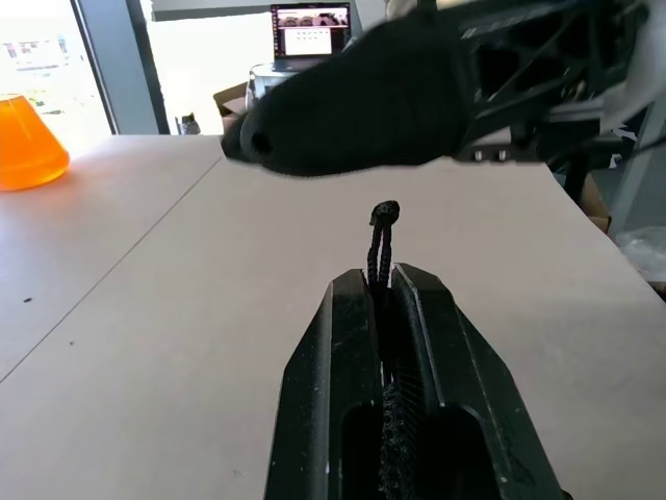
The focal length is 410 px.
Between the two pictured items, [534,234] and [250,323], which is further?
[534,234]

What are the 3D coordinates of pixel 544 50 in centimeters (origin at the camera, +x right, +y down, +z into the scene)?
(4.8, -4.6, 9.3)

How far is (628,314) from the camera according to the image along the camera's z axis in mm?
252

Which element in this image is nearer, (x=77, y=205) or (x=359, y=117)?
(x=359, y=117)

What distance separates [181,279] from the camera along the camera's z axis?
0.305 meters

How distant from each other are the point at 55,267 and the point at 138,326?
0.125 metres

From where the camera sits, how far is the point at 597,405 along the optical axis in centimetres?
19.8

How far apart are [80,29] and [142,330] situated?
4.390 ft

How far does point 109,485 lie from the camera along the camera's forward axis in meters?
0.175

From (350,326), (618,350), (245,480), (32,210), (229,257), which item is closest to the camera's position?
(350,326)

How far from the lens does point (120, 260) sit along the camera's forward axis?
0.334 metres

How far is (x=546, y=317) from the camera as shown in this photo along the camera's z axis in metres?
0.253

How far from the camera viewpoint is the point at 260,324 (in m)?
0.258

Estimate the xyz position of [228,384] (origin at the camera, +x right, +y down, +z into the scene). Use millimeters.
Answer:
(-56, 71, 219)

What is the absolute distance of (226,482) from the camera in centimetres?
17.4

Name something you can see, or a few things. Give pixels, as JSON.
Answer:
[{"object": "thin black cord", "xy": [384, 225]}]

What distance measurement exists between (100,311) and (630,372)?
321mm

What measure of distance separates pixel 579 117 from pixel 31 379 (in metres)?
0.285
